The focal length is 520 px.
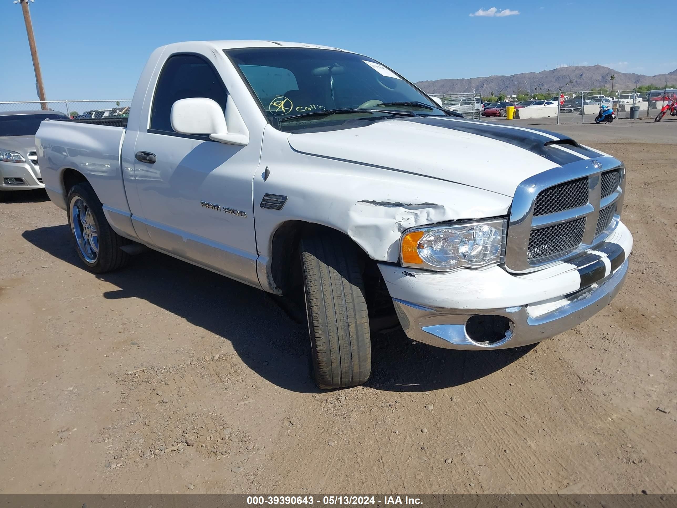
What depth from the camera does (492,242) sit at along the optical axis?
2391 mm

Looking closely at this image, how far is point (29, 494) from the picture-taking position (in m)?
2.37

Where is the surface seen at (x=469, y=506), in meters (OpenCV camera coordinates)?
(0.55, 1.06, 2.20)

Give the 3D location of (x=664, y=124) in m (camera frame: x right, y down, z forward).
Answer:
(13.57, -5.37, 21.75)

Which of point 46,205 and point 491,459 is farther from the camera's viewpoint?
point 46,205

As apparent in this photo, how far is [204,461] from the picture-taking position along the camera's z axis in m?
2.55

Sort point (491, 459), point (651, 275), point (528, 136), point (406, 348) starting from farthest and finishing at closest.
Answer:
point (651, 275) → point (406, 348) → point (528, 136) → point (491, 459)

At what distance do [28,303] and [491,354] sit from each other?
151 inches

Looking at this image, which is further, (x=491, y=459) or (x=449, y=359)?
(x=449, y=359)

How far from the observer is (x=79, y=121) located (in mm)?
5723

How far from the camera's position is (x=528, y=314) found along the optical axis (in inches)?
97.5

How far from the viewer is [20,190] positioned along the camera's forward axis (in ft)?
30.4

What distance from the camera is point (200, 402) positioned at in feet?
9.86

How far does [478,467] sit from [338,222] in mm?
1321

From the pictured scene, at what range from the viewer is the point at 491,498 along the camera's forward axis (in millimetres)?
2244

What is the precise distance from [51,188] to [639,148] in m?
12.1

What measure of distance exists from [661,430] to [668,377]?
21.7 inches

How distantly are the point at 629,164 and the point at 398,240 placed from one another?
892 cm

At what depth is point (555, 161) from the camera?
2590 millimetres

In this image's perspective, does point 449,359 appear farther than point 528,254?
Yes

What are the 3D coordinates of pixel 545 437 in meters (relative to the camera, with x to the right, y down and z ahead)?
(1.02, 0.91, 2.59)

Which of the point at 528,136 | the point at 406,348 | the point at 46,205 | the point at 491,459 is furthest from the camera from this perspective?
the point at 46,205

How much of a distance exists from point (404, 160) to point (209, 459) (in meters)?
1.75
